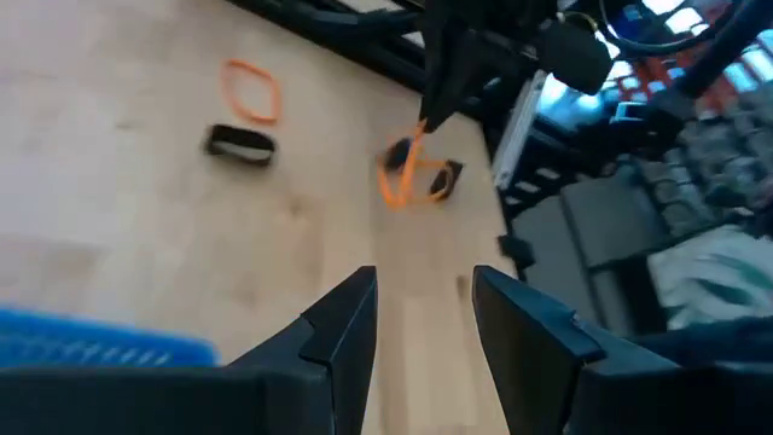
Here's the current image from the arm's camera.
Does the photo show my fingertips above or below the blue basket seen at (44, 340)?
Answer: Above
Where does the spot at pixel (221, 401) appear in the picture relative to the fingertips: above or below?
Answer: Below
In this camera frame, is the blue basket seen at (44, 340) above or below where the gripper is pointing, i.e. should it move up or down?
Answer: down
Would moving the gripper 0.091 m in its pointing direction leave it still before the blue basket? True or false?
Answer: False
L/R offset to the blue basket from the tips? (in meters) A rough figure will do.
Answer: 0.15 to the left
